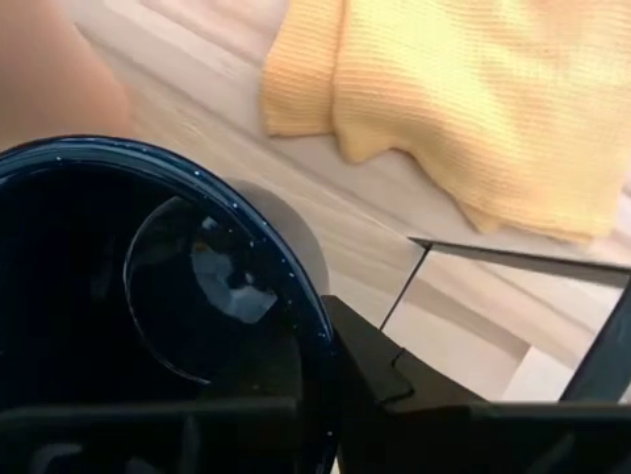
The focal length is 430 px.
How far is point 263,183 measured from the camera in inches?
10.43

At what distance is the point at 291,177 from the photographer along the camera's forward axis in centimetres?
26.7

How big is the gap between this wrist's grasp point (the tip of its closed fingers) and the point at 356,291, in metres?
0.17

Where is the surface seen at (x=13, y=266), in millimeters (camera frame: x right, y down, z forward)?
(-86, 8, 113)

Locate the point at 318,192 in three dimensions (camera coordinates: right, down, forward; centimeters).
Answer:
(0.1, -2.8, 26.9)

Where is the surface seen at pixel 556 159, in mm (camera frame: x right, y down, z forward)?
(131, -42, 243)

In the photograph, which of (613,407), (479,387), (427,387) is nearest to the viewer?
(613,407)

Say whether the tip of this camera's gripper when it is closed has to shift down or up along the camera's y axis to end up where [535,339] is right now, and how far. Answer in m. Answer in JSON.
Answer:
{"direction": "down", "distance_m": 0.047}

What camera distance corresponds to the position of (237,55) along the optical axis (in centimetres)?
26.2

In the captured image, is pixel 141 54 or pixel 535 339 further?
pixel 535 339

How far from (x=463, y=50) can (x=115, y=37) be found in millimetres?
207

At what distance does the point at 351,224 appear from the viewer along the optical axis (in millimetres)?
271

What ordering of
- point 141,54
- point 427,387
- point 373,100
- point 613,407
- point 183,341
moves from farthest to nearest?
point 141,54
point 373,100
point 183,341
point 427,387
point 613,407

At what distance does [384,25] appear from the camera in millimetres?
229

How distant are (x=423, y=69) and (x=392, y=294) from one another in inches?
5.24

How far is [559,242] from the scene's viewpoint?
0.28 metres

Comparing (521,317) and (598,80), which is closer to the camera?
(598,80)

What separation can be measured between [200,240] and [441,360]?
19.2 cm

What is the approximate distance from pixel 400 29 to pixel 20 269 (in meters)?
0.21

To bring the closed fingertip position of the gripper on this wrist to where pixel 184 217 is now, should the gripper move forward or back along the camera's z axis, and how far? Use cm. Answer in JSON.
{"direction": "forward", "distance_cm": 4.1}

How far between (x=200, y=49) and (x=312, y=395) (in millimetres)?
241

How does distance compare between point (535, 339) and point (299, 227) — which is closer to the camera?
point (299, 227)

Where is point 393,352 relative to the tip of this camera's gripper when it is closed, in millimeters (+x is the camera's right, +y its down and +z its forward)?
(13, 1, -34)

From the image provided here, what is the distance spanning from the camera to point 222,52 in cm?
26.1

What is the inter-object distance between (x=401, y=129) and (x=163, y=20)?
16.2 cm

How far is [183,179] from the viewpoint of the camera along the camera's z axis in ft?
0.26

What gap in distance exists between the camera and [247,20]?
26.2 centimetres
